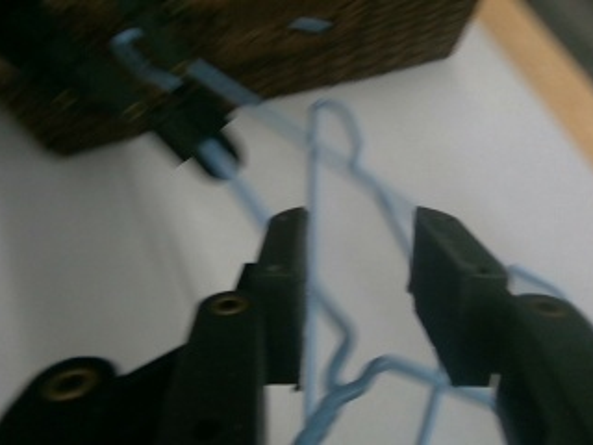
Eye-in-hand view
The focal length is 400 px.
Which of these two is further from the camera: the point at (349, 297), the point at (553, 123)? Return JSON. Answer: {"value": "point at (553, 123)"}
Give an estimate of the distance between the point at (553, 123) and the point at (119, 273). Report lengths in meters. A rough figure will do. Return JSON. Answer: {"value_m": 0.39}
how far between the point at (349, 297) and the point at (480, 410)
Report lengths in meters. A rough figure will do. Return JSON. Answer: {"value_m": 0.11}
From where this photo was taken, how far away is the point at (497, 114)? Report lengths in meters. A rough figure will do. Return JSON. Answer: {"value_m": 0.36}
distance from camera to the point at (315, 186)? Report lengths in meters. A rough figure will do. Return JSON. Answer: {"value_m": 0.32}
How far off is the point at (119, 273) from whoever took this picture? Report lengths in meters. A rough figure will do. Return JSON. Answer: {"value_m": 0.28}
